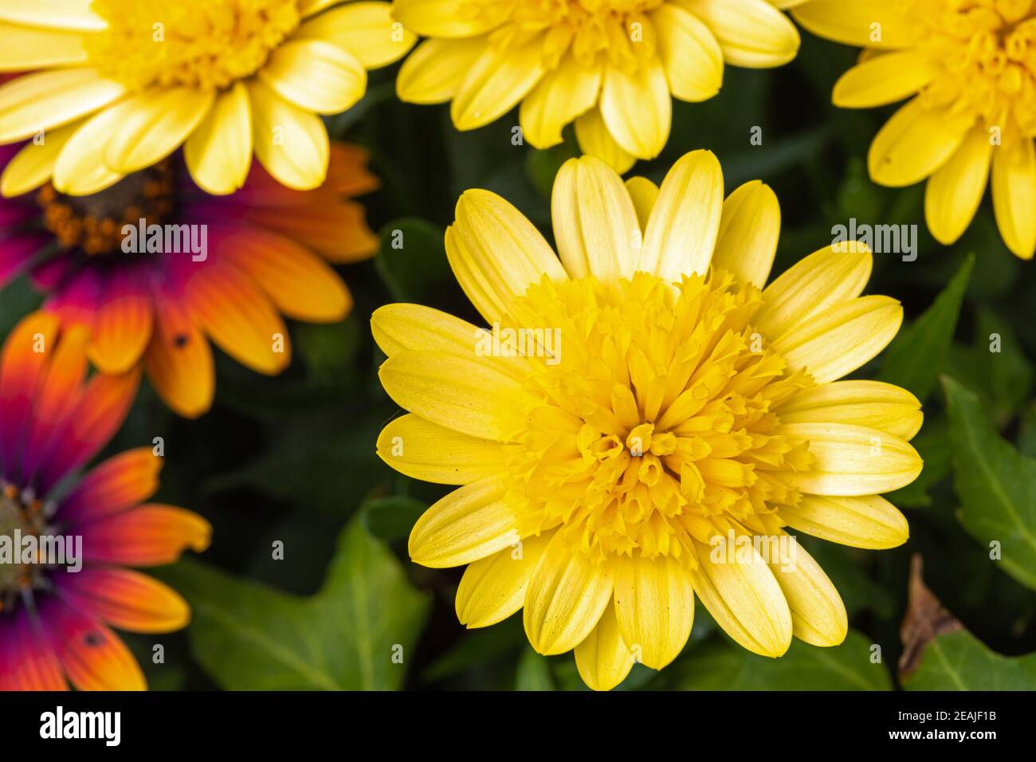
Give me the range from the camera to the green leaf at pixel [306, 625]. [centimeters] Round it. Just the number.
19

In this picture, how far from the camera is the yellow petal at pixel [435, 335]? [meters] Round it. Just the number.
0.16

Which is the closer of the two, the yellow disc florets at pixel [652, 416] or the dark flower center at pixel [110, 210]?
yellow disc florets

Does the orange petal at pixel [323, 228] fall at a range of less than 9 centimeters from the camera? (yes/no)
no

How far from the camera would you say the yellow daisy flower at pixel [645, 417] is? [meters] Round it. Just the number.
0.15

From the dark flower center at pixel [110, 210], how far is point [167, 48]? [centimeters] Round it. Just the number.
3

